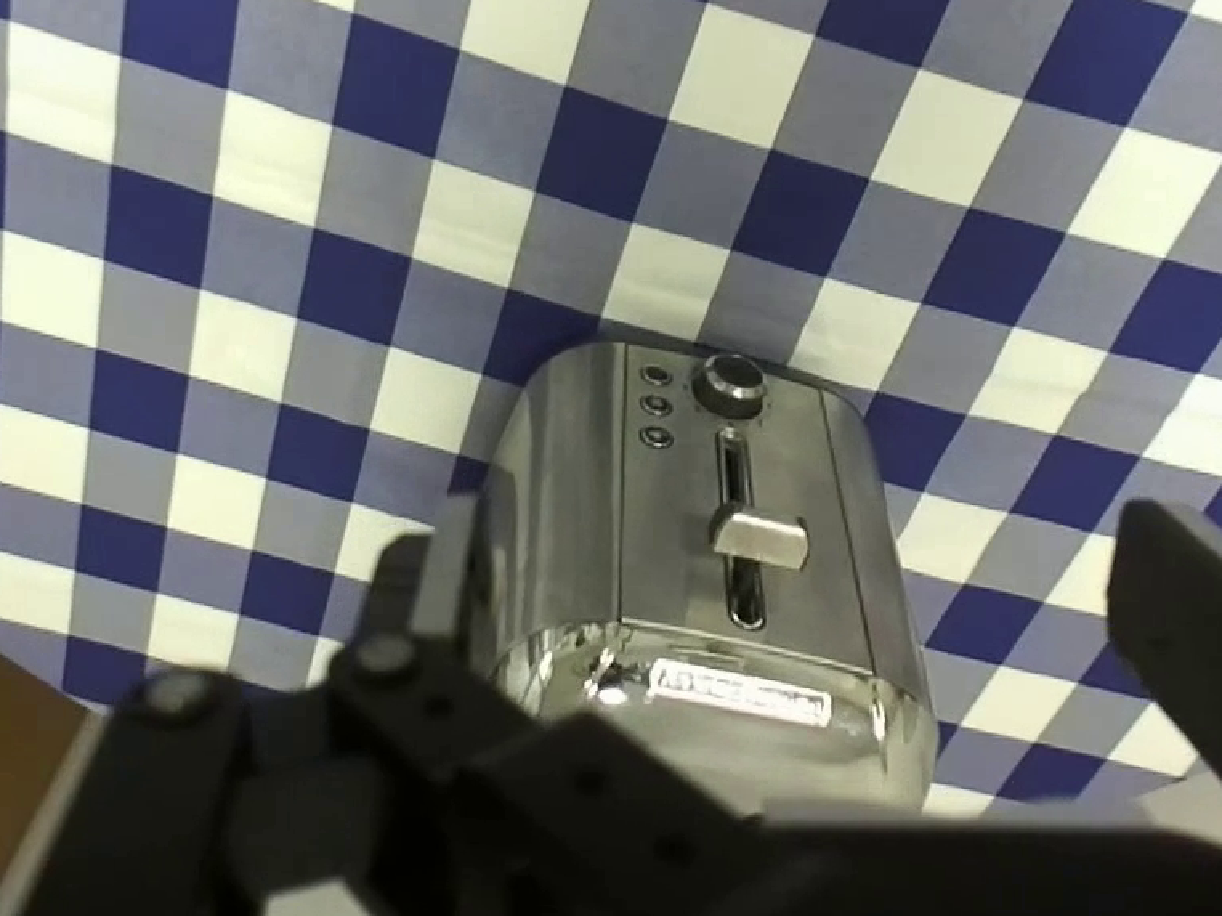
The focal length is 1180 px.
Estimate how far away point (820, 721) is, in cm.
36.3
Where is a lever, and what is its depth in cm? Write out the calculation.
Location: (762, 536)
Edge pixels: (711, 525), (808, 547)
Size in pixels = √((808 − 711)² + (547 − 525)²) = 99 px
Physical size ≈ 3.2 cm
Depth = focal length × physical size / size in pixels = 1180 × 3.2 / 99 = 38.1 cm
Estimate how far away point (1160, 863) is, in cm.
9.3
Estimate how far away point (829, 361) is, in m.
0.494
